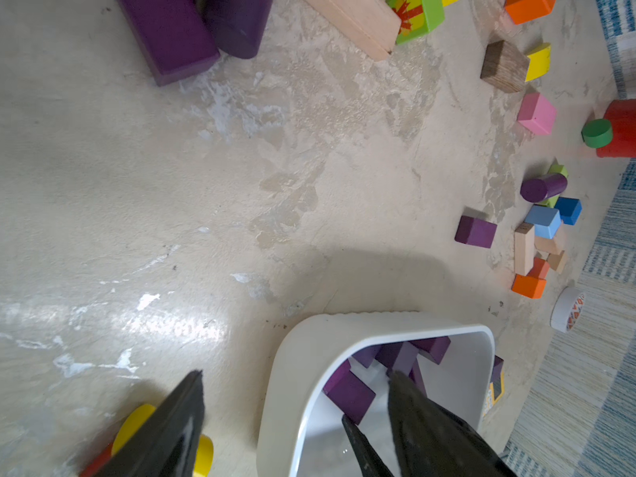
how wide the purple brick at pixel (351, 394) is?
(a) 11.4 cm
(b) 1.9 cm
(c) 6.2 cm
(d) 3.4 cm
=> d
Which lies at a shorter distance from the camera: the purple brick at pixel (351, 394) or the purple bar at pixel (176, 42)?
(a) the purple bar
(b) the purple brick
=> a
How far is it from the purple bar at pixel (176, 42) over to the purple brick at pixel (351, 394)?
(a) 26.5 cm
(b) 5.9 cm
(c) 12.5 cm
(d) 56.2 cm
=> a
